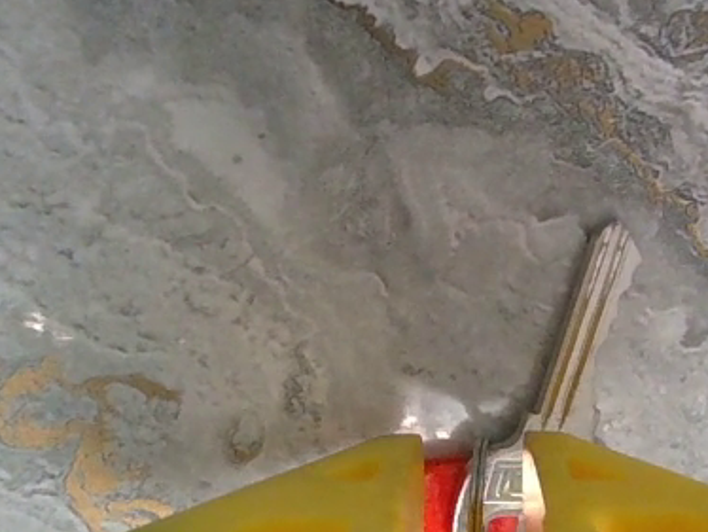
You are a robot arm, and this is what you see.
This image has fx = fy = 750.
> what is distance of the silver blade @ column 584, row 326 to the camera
10.0 cm
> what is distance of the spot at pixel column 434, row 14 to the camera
8.2 cm
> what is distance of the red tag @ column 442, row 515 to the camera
10.8 cm
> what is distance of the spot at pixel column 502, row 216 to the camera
9.2 cm
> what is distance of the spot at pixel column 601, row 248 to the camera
9.5 cm
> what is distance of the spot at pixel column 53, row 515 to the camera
10.3 cm
